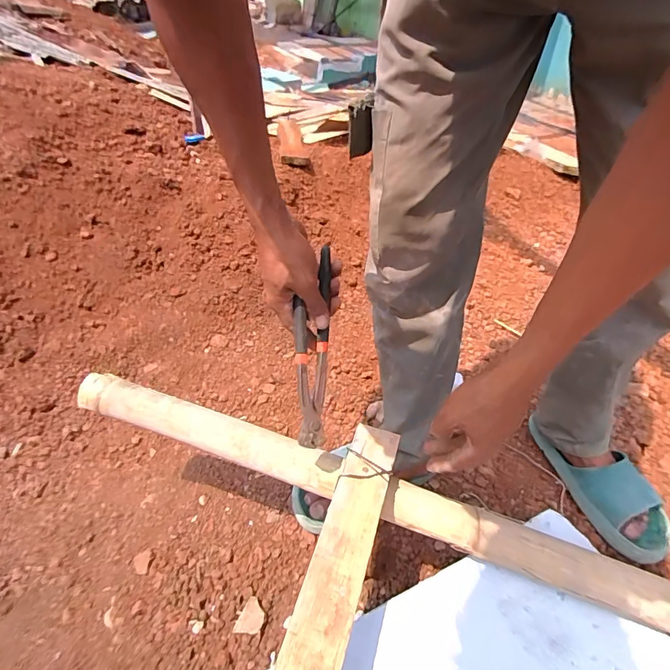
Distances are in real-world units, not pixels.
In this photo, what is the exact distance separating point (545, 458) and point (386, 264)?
21.42 inches

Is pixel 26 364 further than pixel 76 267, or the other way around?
pixel 76 267

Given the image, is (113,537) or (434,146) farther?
(113,537)

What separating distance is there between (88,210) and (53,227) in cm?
11.2

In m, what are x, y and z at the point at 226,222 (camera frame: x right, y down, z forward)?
(-0.303, -0.313, 1.178)

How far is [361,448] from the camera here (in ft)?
1.69

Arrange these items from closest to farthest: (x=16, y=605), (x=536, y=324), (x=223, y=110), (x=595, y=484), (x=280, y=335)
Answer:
(x=536, y=324) < (x=223, y=110) < (x=16, y=605) < (x=595, y=484) < (x=280, y=335)

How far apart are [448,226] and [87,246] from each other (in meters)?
1.04

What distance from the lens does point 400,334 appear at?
59.3 centimetres

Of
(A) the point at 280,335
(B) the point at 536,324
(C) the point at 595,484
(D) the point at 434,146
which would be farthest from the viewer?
(A) the point at 280,335

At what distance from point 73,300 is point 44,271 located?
13.4 cm

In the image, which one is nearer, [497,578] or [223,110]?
[223,110]

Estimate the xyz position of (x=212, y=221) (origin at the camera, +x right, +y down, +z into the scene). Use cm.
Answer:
(-34.1, -31.5, 117.8)

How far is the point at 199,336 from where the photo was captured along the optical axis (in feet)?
3.22

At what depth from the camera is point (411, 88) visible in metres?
0.43

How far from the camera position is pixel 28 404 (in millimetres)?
860

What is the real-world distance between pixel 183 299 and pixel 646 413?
109.3 centimetres

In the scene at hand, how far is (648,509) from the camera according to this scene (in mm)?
696

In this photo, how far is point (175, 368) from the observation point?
0.92m

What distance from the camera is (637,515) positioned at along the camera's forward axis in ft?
2.31

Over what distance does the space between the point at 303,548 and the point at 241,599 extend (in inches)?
4.29

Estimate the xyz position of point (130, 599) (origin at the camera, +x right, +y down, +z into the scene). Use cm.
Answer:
(-29.6, 38.4, 61.3)

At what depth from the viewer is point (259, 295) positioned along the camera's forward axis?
1081mm
